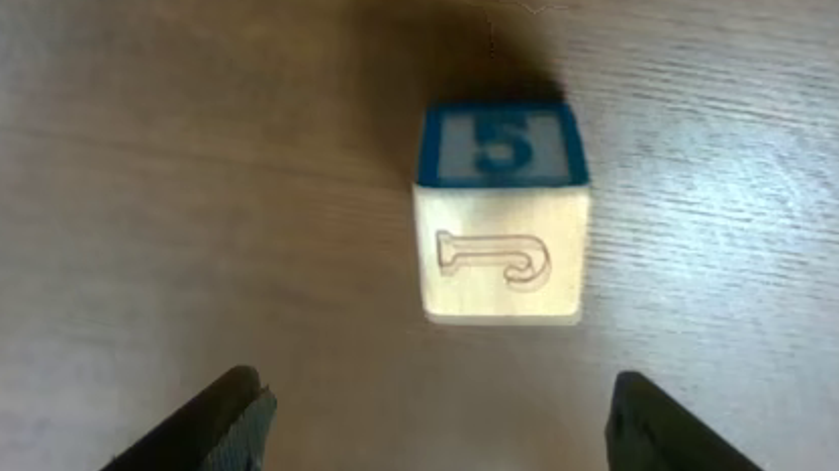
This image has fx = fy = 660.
To point the jaws dead-on at the beige block near (500, 235), how much should they move horizontally and vertically in the tool frame?
Answer:
The offset is 1.2 centimeters right and 1.2 centimeters up.
How much more must the gripper move forward for its fingers to be level with the beige block near (500, 235)?
Answer:
Close to 2.6 centimeters.
